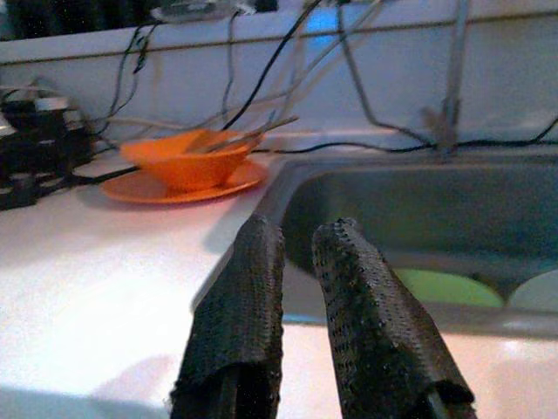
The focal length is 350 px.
Query: I wonder if point (x=192, y=133) is further away from the camera than point (x=198, y=264). Reply YES or NO.
Result: YES
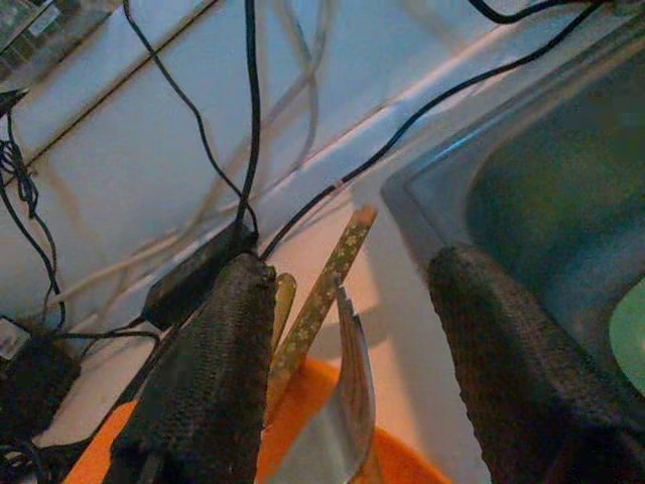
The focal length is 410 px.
Query: I wonder if point (x=336, y=136) is further away from the camera than point (x=601, y=224). Reply YES or NO.
Result: YES
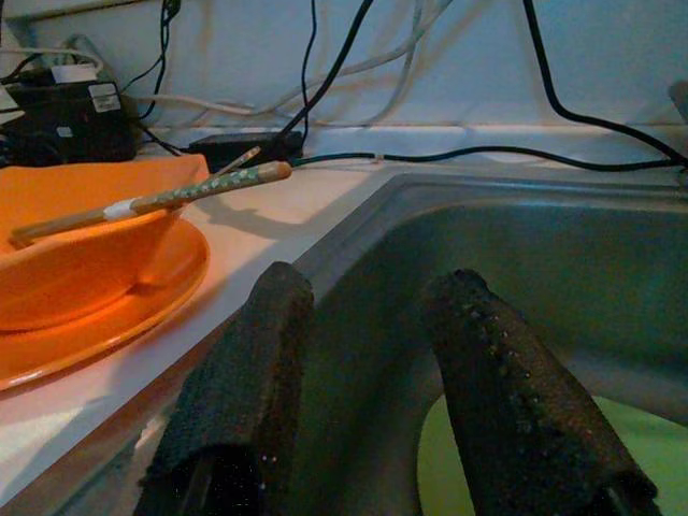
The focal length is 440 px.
Query: I wonder if point (x=251, y=178) is further away from the camera than point (x=499, y=29). Reply YES or NO.
Result: NO
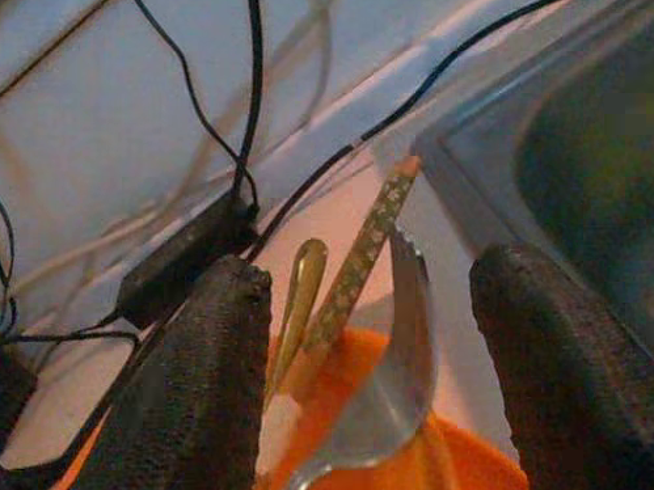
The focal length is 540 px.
Query: I wonder if point (x=101, y=20) is further away from the camera than point (x=119, y=215). Reply YES or NO.
Result: NO
